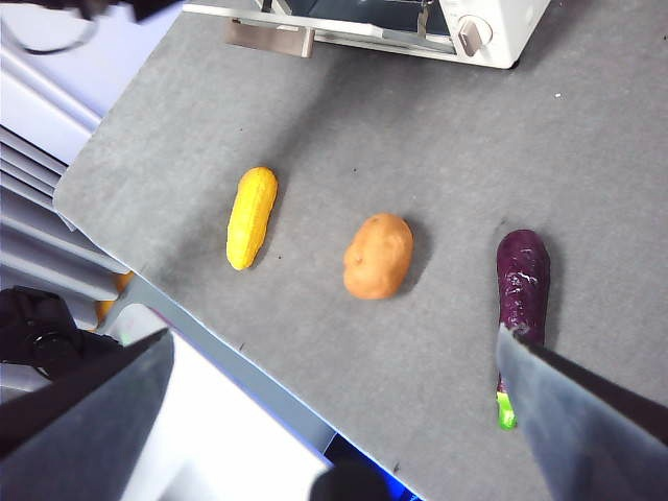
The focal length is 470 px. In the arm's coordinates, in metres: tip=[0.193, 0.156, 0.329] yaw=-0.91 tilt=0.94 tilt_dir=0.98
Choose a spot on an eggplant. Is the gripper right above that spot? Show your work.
Eggplant: at (523, 258)
Going straight down, the gripper lands at: (485, 453)
Gap right in the image ≈ 0.058 m
Gap up in the image ≈ 0.148 m
Image right, in the arm's axes = (cos(yaw), sin(yaw)) = (cos(-0.91), sin(-0.91)) = (0.614, -0.790)
Image up, in the arm's axes = (-sin(yaw), cos(yaw)) = (0.790, 0.614)
Move = gap right × image right + gap up × image up = 0.058 × (0.614, -0.790) + 0.148 × (0.790, 0.614) = (0.153, 0.045) m
Goal = tip + move = (0.193, 0.156) + (0.153, 0.045) = (0.346, 0.201) m
Length of the move = √(0.153² + 0.045²) = 0.159 m
Lined up (within 0.02 m)? 0.159 ≥ 0.02, so no
